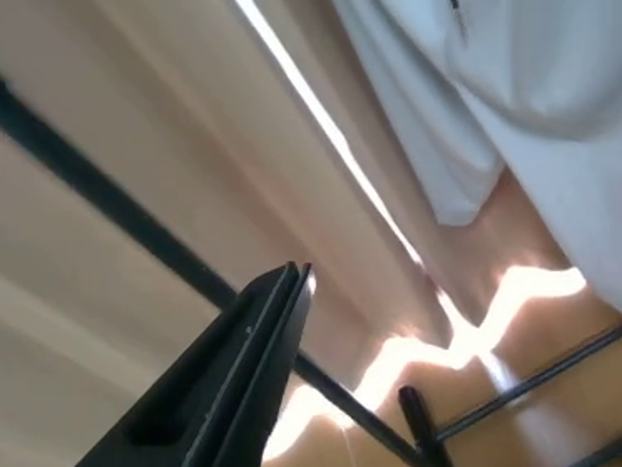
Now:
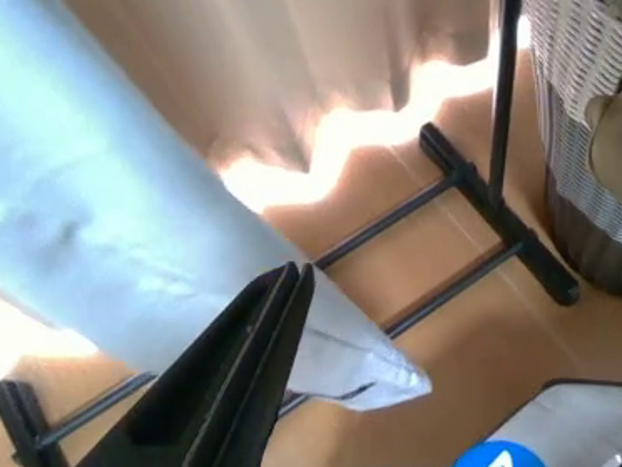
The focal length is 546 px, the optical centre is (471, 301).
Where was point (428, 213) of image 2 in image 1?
out of view
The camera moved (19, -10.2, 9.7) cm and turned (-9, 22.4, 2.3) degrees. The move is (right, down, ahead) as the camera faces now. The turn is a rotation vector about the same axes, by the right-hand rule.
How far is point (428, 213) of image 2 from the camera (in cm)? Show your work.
In image 1: out of view, so can't triangulate
Depth ≈ 86.0 cm
